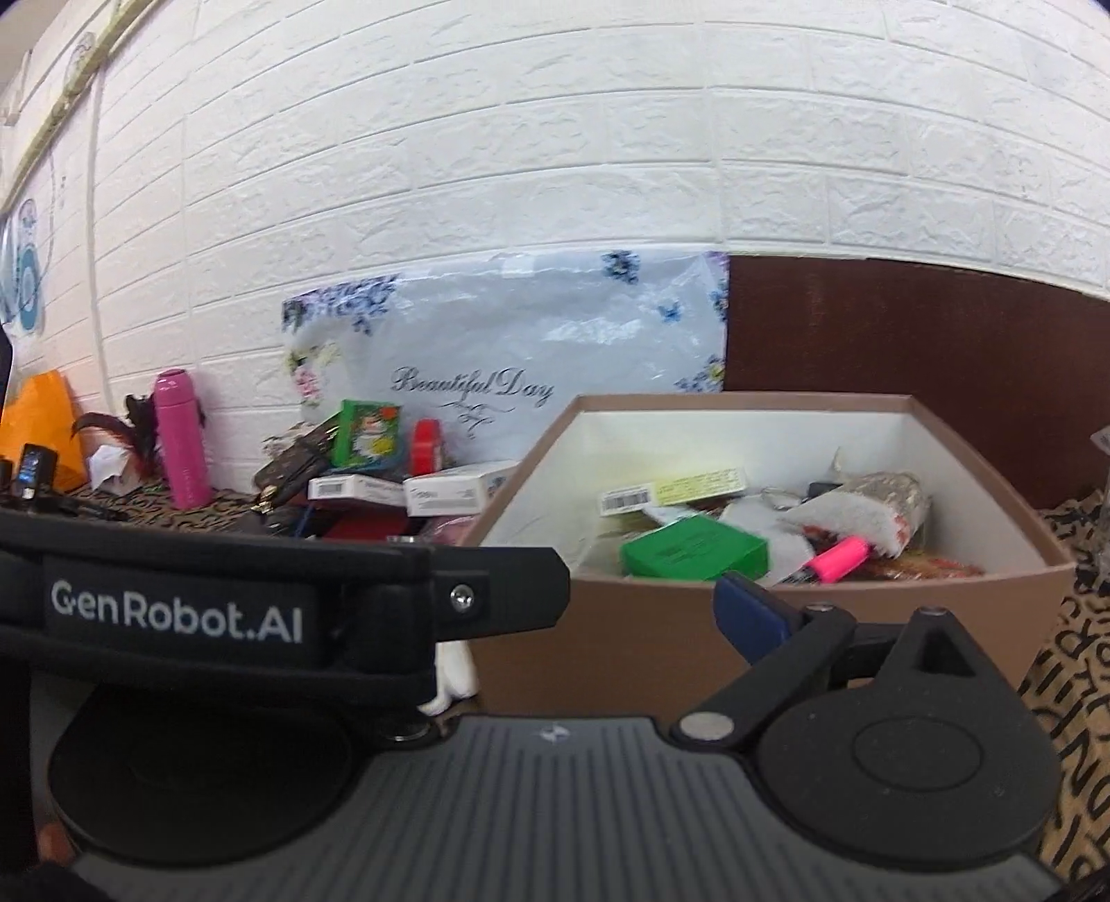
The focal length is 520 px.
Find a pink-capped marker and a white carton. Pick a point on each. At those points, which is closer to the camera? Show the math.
Pink-capped marker: at (850, 552), depth ≈ 24.8 cm
White carton: at (464, 490), depth ≈ 40.2 cm
Compare the depths: 24.8 < 40.2
Closer: pink-capped marker
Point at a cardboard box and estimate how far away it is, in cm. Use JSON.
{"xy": [633, 647], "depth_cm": 20.8}
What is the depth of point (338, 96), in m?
0.442
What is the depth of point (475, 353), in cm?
48.6
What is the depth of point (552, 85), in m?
0.402
